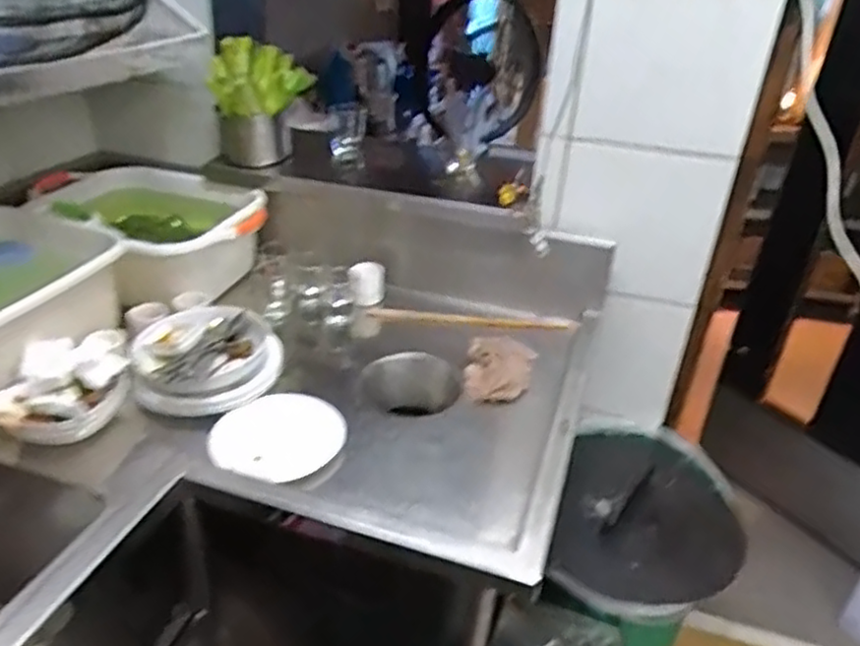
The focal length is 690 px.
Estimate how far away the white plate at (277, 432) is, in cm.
104.1
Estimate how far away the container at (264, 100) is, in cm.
144.7
